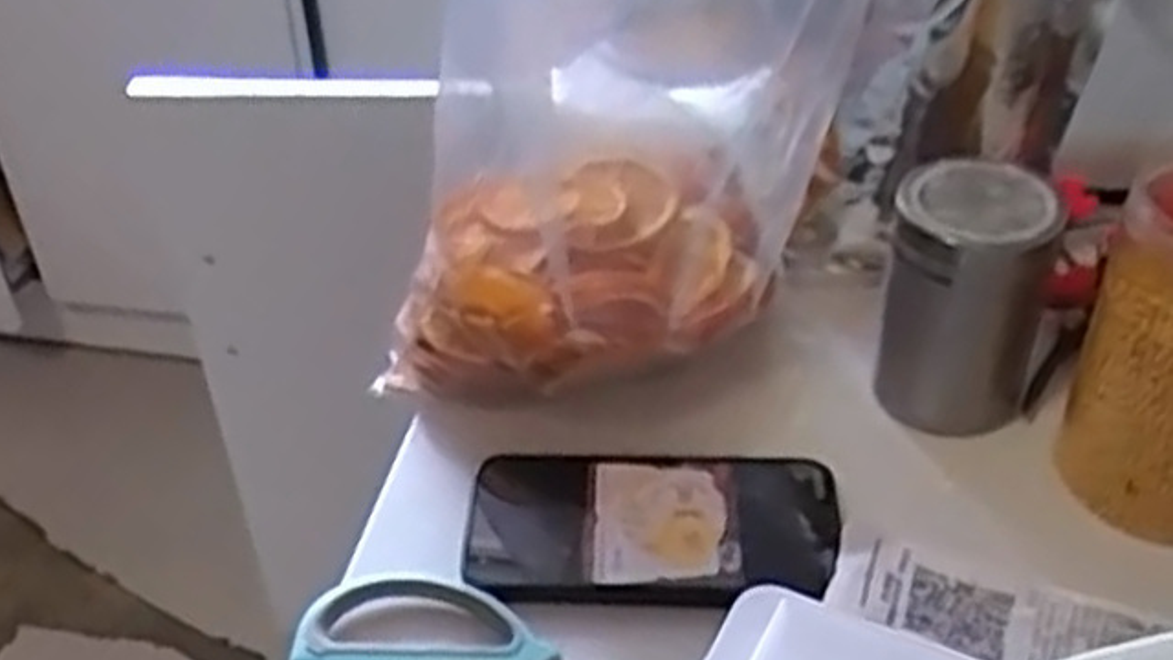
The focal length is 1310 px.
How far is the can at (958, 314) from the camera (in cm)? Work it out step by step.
Endpoints: (986, 161), (945, 436)
Real span ~ 11.8 cm
Span in pixels = sqrt((986 - 945)**2 + (436 - 161)**2) = 278 px
Depth = focal length * real span / span in pixels = 1310 * 11.8 / 278 = 55.6 cm
